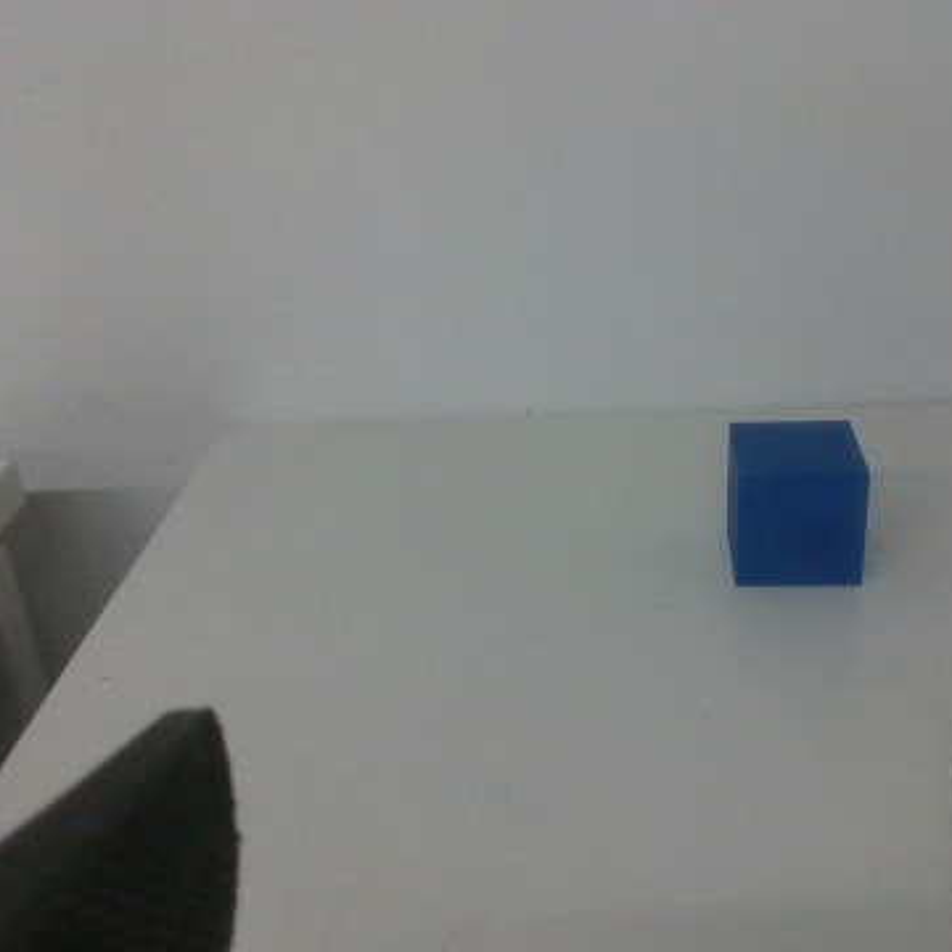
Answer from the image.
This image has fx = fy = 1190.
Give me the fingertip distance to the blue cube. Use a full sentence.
The distance from the fingertips to the blue cube is 0.356 m.
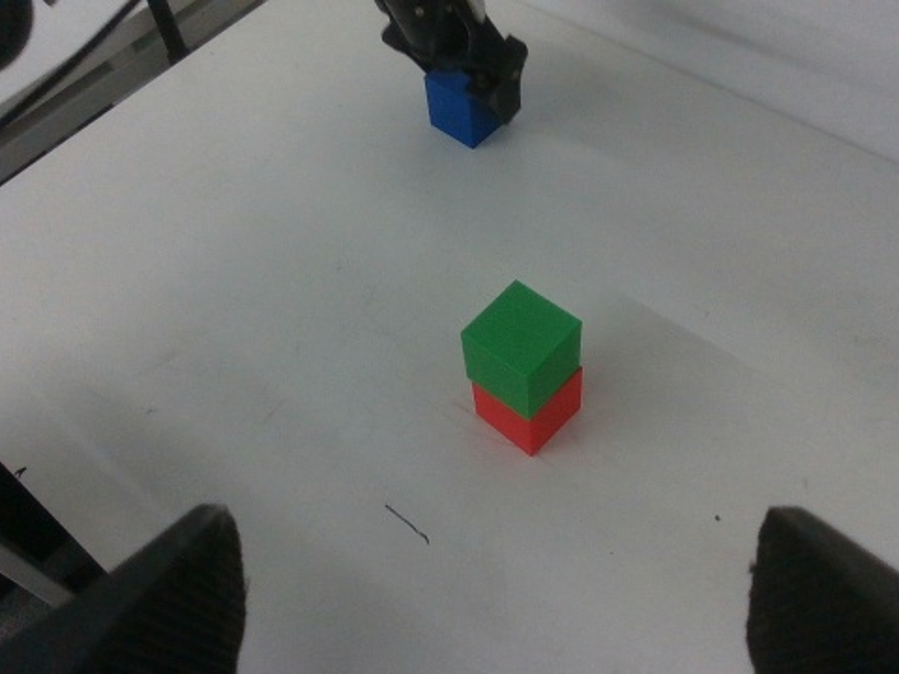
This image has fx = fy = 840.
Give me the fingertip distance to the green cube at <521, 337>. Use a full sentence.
The distance from the fingertips to the green cube at <521, 337> is 0.359 m.
